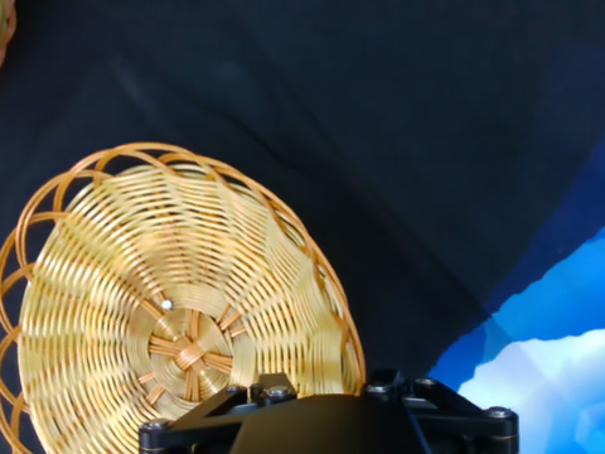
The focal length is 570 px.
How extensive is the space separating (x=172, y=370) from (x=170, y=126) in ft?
0.443

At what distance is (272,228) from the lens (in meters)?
0.272

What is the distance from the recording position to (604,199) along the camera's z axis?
246mm

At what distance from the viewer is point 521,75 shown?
0.845ft

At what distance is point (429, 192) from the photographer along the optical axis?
0.898 feet

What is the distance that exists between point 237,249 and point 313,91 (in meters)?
0.090

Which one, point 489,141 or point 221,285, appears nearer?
point 489,141

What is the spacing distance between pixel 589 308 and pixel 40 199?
276 millimetres

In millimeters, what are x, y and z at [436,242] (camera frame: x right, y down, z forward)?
(65, 8, 273)

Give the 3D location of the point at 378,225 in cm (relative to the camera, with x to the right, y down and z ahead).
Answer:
(3.8, -0.1, 28.3)

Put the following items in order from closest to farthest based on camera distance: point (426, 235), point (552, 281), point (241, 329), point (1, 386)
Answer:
point (552, 281) < point (426, 235) < point (241, 329) < point (1, 386)

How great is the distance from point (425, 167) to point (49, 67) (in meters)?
0.235

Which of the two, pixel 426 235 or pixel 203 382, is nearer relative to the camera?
pixel 426 235

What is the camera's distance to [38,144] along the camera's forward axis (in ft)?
1.177

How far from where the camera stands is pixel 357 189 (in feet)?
0.941

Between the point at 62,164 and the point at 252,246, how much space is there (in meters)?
0.141

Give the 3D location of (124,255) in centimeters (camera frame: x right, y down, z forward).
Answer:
(-9.9, 1.6, 32.5)

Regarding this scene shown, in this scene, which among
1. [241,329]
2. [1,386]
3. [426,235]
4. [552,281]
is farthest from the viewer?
[1,386]

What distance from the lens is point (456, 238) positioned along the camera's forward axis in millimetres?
269

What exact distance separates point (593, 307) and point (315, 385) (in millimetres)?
134

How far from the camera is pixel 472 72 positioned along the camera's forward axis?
26.5cm

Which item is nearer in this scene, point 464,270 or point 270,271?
point 464,270

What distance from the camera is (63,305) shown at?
330 millimetres
